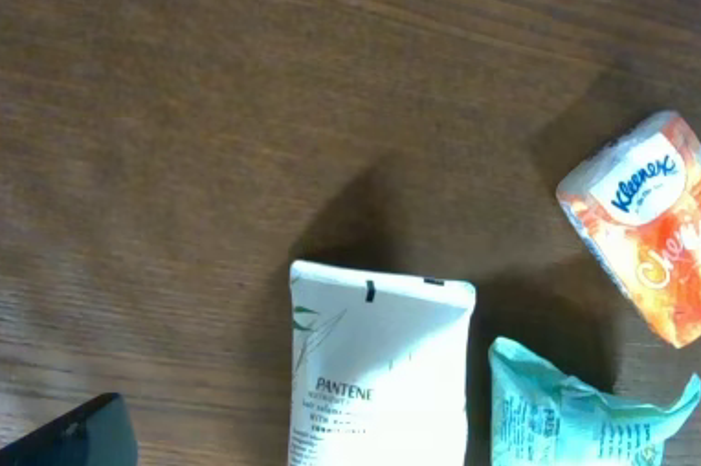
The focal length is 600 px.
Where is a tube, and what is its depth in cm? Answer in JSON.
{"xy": [380, 323], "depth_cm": 20.4}
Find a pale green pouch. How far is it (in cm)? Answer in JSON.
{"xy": [578, 439], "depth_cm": 20.4}
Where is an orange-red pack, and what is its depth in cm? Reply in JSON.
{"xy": [657, 213], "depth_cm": 21.6}
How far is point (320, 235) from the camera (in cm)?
23.0
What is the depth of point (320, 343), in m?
0.209
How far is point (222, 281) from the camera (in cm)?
22.8
